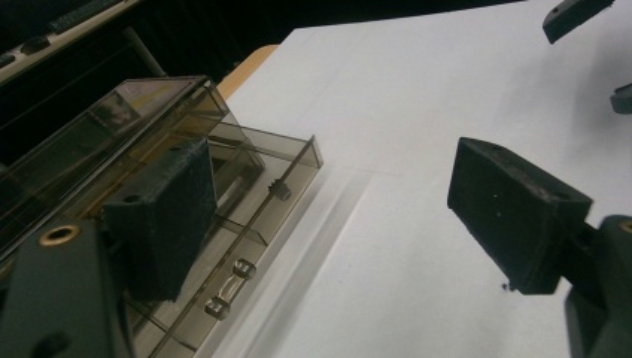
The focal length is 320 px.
<question>does the camera sit more than 70 centimetres from pixel (467, 245)
a. No
b. Yes</question>
<answer>a</answer>
<question>In this image, is pixel (470, 245) over 50 centimetres away from the camera?
a. No
b. Yes</question>
<answer>a</answer>
